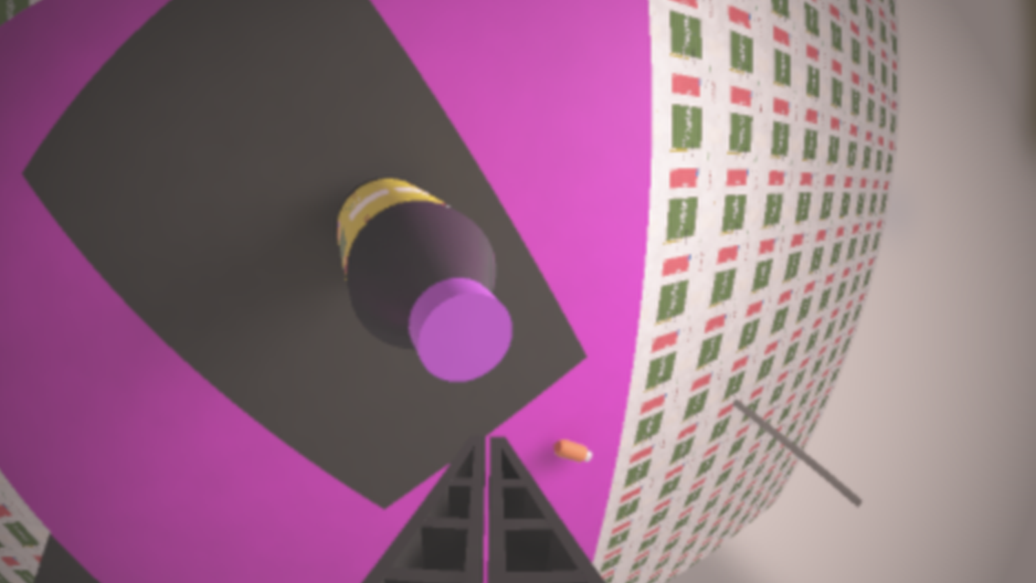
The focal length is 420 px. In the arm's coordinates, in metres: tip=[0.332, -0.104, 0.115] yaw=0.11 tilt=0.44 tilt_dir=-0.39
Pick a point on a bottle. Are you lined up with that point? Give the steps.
Bottle: at (409, 266)
Going straight down, the gripper lands at: (429, 349)
Offset right in the picture: about -0.008 m
Offset up in the picture: about 0.040 m
Picture right, in the arm's axes = (cos(yaw), sin(yaw)) = (cos(0.11), sin(0.11)) = (0.994, 0.110)
Picture up, in the arm's axes = (-sin(yaw), cos(yaw)) = (-0.110, 0.994)
Move = offset right * picture right + offset up * picture up = -0.008 * (0.994, 0.110) + 0.040 * (-0.110, 0.994) = (-0.012, 0.039) m
New position = tip + move = (0.332, -0.104) + (-0.012, 0.039) = (0.320, -0.065) m
Length of the move = sqrt((-0.012)^2 + 0.039^2) = 0.041 m
Lined up (within 0.02 m)? 0.041 >= 0.02, so no
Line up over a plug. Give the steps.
Plug: at (571, 451)
Going straight down, the gripper lands at: (429, 349)
Offset right in the picture: about 0.170 m
Offset up in the picture: about -0.221 m
Picture right, in the arm's axes = (cos(yaw), sin(yaw)) = (cos(0.11), sin(0.11)) = (0.994, 0.110)
Picture up, in the arm's axes = (-sin(yaw), cos(yaw)) = (-0.110, 0.994)
Move = offset right * picture right + offset up * picture up = 0.170 * (0.994, 0.110) + (-0.221) * (-0.110, 0.994) = (0.193, -0.201) m
New position = tip + move = (0.332, -0.104) + (0.193, -0.201) = (0.525, -0.305) m
Length of the move = sqrt(0.193^2 + (-0.201)^2) = 0.279 m
Already lined up (within 0.02 m)? 0.279 >= 0.02, so no
